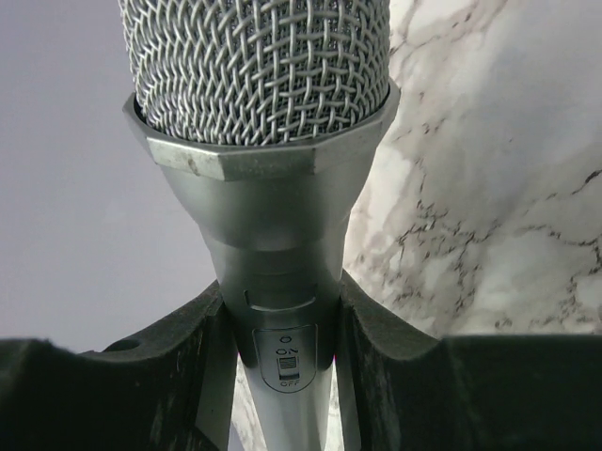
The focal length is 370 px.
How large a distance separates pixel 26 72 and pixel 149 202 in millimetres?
121

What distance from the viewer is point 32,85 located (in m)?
0.201

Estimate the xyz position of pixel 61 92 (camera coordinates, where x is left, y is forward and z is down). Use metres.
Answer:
(0.139, 0.210, -0.078)

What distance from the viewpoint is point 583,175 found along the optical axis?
0.114 m

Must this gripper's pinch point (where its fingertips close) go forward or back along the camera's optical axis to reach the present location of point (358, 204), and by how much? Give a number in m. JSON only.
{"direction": "forward", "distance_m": 0.063}

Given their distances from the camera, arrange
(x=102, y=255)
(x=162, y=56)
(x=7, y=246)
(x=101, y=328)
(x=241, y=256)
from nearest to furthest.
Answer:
1. (x=162, y=56)
2. (x=241, y=256)
3. (x=7, y=246)
4. (x=102, y=255)
5. (x=101, y=328)

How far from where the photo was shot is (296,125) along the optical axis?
0.060 m

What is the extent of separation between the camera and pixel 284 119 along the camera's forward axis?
0.197 ft

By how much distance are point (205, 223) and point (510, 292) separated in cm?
12.5

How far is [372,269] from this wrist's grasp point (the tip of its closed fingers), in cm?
8.0

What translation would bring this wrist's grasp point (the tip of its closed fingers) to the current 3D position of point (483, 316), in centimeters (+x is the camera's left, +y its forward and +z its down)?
(-8.3, 0.8, 1.8)

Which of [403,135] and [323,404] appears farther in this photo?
[403,135]

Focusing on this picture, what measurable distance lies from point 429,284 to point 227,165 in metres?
0.144

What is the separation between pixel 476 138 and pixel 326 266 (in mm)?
91

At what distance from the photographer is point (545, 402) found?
0.100 feet

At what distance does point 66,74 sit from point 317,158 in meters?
0.210

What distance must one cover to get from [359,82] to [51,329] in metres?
0.393

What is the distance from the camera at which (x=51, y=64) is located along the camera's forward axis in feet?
0.650

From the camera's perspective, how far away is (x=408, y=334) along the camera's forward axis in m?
0.082

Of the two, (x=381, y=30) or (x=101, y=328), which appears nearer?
(x=381, y=30)

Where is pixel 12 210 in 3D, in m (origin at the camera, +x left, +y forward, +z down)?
(0.195, 0.245, -0.011)

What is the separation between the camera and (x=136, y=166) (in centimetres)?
26.8

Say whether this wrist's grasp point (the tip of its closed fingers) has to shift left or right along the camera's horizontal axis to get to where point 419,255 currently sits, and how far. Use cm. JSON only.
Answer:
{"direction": "right", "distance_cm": 6.3}

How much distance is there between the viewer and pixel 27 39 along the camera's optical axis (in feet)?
0.610

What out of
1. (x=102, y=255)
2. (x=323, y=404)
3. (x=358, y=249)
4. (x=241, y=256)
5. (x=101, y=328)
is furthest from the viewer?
(x=101, y=328)

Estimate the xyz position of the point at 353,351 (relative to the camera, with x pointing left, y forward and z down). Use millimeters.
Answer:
(-11, 83, 28)

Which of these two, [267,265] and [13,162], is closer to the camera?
[267,265]
